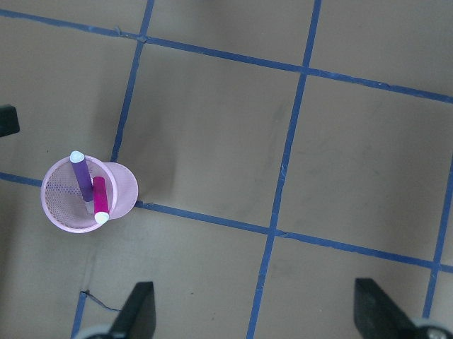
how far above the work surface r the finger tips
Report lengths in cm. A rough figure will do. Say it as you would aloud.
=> thirty-two centimetres
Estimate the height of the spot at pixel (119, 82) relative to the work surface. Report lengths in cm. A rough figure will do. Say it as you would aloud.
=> zero centimetres
